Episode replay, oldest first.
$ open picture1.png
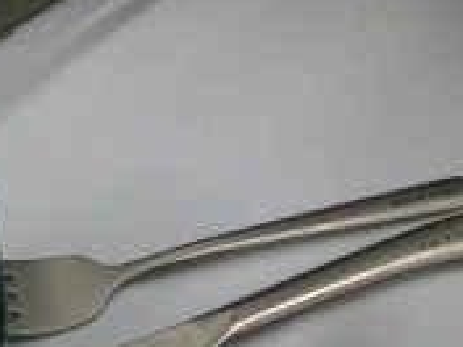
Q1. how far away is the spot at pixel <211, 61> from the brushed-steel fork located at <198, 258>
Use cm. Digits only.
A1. 10.0

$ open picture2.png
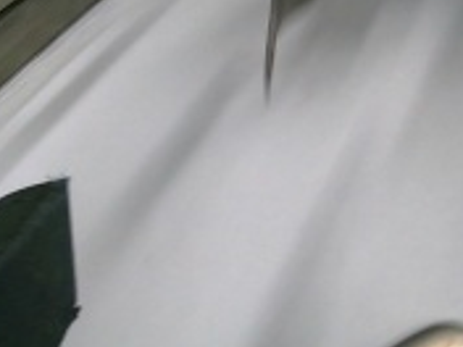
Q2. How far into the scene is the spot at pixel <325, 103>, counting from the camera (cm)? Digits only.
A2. 25.3

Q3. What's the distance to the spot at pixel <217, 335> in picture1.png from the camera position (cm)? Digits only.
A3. 15.3

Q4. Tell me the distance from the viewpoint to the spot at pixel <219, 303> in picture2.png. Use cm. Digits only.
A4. 18.4

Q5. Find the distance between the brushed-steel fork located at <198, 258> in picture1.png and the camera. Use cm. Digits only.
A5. 17.0

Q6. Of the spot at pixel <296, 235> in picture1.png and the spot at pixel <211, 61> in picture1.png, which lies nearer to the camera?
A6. spot at pixel <296, 235> in picture1.png

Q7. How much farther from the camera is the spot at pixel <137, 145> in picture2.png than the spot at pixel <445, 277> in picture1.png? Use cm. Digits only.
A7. 4.7

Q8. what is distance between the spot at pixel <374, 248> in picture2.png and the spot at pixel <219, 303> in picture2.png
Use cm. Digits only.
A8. 6.1

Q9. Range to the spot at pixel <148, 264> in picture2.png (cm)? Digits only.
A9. 19.1

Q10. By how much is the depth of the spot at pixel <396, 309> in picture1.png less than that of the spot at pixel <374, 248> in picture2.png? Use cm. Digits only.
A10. 3.5

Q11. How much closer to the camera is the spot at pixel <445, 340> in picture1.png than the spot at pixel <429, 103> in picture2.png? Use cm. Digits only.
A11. 9.5

